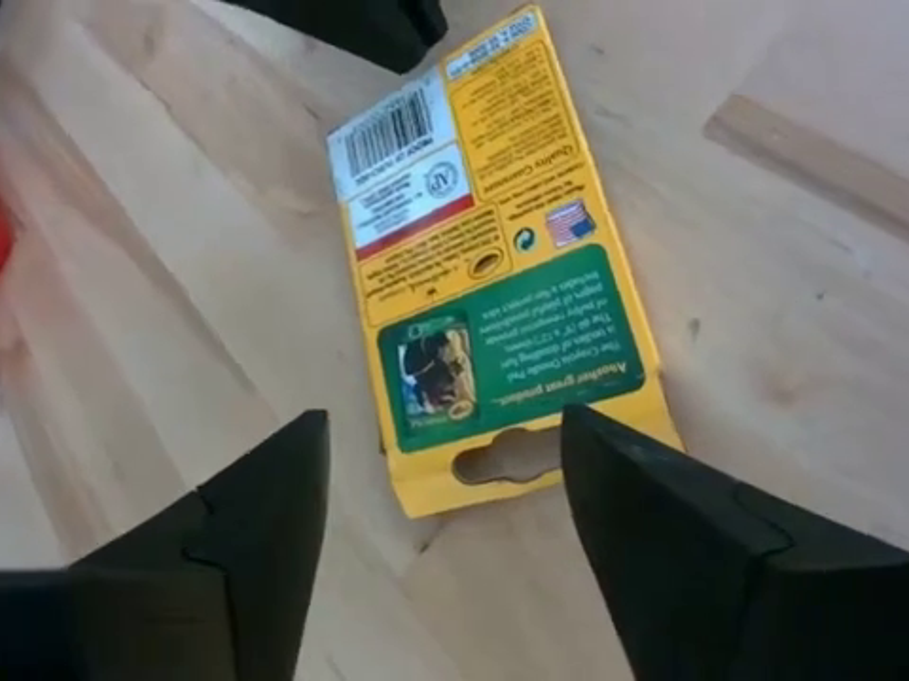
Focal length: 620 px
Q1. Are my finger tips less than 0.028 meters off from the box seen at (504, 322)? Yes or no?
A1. No.

